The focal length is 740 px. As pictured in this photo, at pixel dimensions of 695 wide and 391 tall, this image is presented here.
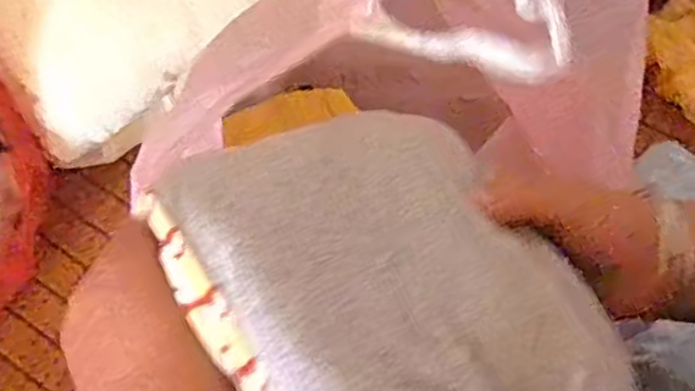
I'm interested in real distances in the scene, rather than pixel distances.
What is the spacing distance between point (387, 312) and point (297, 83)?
0.425 ft

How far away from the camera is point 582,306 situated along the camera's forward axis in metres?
0.318

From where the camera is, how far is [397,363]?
26.9 cm

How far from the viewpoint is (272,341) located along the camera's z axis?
26.5 cm

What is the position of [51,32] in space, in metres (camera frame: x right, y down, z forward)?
(-0.215, -0.119, 0.527)

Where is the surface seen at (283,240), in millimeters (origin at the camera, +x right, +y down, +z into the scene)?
(-25, 17, 293)

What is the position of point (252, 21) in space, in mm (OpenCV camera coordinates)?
(-53, -97, 402)

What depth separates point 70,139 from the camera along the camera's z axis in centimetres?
55.4

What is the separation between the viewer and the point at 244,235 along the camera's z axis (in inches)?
11.38

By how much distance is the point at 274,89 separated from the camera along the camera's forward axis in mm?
355

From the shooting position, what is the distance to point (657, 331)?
39.2 cm

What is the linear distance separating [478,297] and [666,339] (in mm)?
147

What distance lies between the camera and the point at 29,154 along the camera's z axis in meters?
0.610

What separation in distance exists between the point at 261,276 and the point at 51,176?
1.388 feet

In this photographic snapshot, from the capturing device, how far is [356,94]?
35.7cm

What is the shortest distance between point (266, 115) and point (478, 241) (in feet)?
0.375

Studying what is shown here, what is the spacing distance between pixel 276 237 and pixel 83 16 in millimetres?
326
